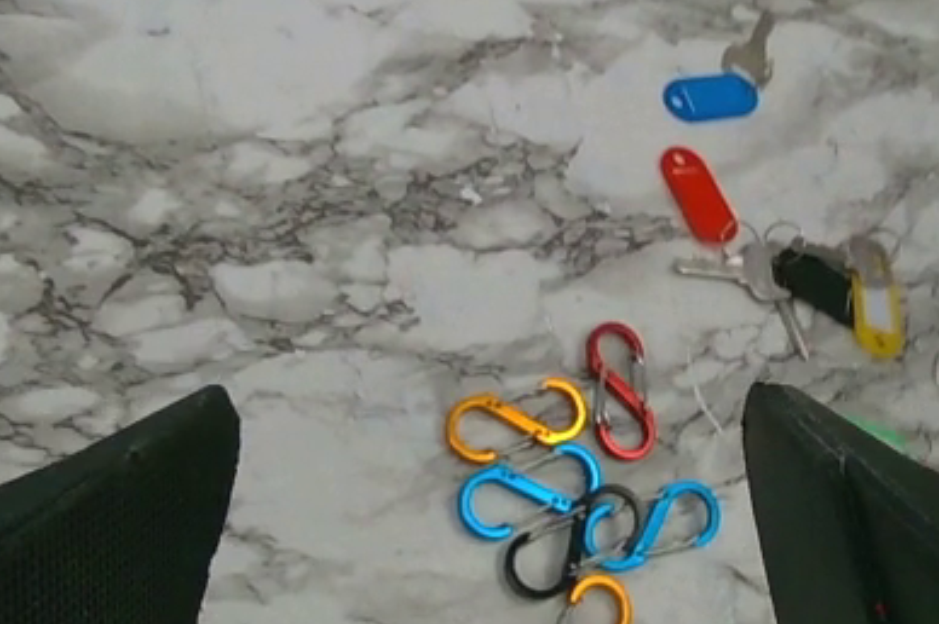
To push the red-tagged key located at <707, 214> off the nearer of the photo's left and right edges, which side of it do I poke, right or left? left
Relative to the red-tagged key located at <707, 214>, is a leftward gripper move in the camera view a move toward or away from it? away from
